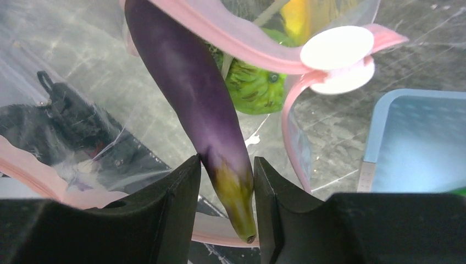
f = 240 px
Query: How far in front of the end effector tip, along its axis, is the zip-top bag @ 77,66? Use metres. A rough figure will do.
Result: 0.27
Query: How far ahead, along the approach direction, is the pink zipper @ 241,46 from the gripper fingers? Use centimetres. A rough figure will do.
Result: 1
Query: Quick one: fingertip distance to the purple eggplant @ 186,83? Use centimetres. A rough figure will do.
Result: 5
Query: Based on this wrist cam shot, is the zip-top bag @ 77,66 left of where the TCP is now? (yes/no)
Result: yes
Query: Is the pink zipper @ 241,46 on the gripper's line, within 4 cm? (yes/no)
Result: no
